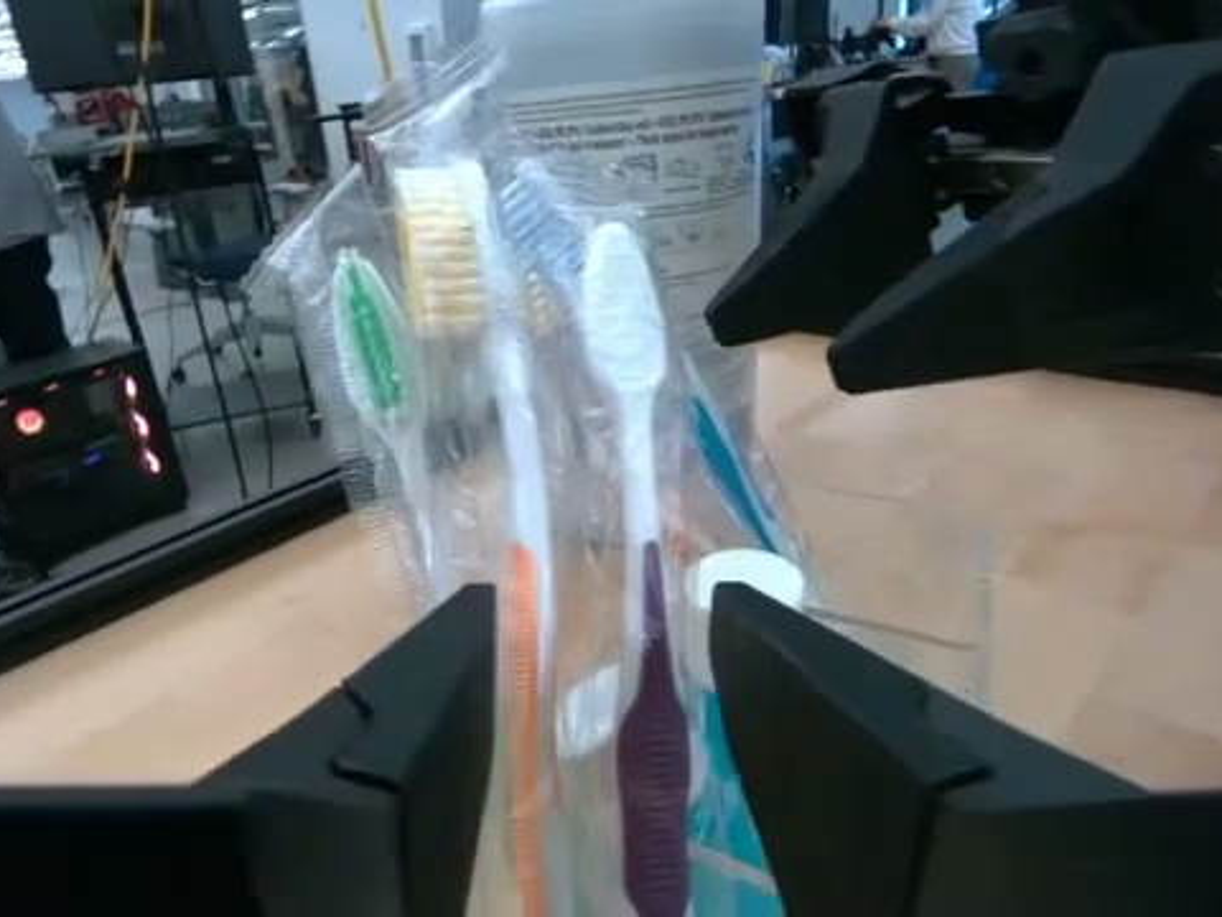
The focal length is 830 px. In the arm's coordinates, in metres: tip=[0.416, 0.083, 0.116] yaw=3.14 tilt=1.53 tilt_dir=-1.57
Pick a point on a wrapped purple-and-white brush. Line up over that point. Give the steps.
Wrapped purple-and-white brush: at (632, 434)
Going straight down, the gripper lands at: (602, 700)
Gap right in the picture ≈ 0.007 m
Gap up in the picture ≈ 0.022 m
Picture right, in the arm's axes = (cos(yaw), sin(yaw)) = (cos(3.14), sin(3.14)) = (-1.000, 0.002)
Picture up, in the arm's axes = (-sin(yaw), cos(yaw)) = (-0.002, -1.000)
Move = gap right × picture right + gap up × picture up = 0.007 × (-1.000, 0.002) + 0.022 × (-0.002, -1.000) = (-0.007, -0.022) m
New position = tip + move = (0.416, 0.083) + (-0.007, -0.022) = (0.409, 0.061) m
Distance to move = √((-0.007)² + (-0.022)²) = 0.023 m
Lined up to begin with (within 0.02 m)? 0.023 ≥ 0.02, so no
